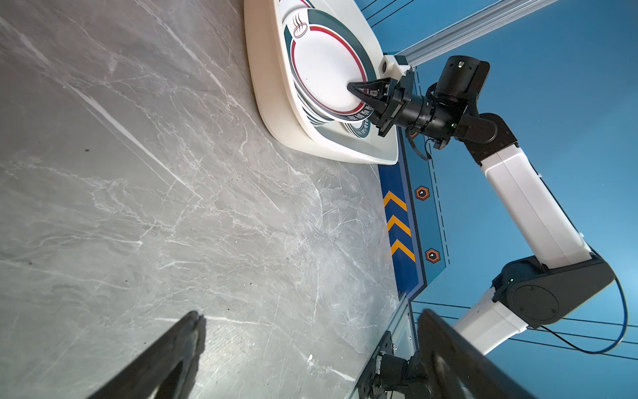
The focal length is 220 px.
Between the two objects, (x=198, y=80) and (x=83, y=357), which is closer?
(x=83, y=357)

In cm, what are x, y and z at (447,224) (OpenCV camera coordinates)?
(43.6, 8.6, 71.2)

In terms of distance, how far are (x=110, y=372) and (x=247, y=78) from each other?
338 mm

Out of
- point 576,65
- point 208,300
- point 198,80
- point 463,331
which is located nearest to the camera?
point 208,300

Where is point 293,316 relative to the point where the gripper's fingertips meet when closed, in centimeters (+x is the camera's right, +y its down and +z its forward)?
(-2.6, 12.1, 24.8)

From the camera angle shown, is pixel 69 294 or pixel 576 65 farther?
pixel 576 65

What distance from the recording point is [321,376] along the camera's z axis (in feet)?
1.235

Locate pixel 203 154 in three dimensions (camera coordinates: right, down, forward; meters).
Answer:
(-0.125, -0.045, 0.262)

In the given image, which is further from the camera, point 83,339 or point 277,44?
point 277,44

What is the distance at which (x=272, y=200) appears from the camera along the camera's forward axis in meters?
0.341

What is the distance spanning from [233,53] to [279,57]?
0.320 feet

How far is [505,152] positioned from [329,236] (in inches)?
12.43

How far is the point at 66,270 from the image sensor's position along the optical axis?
165 millimetres

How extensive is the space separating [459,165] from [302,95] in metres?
0.575

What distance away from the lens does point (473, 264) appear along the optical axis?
681 mm

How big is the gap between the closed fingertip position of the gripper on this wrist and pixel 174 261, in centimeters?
18.7

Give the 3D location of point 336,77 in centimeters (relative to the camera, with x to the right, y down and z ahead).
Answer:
(5.2, -22.0, 44.4)

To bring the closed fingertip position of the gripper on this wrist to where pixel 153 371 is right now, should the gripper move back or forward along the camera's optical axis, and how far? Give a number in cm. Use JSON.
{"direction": "back", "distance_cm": 3.2}

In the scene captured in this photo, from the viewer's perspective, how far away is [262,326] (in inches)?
11.64

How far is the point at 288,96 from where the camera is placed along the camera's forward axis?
0.876 ft

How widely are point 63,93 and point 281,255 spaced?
27.3 centimetres

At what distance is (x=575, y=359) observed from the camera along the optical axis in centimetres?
57.2

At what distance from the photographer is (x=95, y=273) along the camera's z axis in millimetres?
177

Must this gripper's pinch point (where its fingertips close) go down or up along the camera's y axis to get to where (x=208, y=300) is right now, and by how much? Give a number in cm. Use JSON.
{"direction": "down", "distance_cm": 5.5}

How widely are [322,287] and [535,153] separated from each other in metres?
0.652

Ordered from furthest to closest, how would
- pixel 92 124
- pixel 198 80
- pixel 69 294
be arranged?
pixel 198 80 > pixel 92 124 > pixel 69 294

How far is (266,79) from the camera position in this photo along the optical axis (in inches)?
11.63
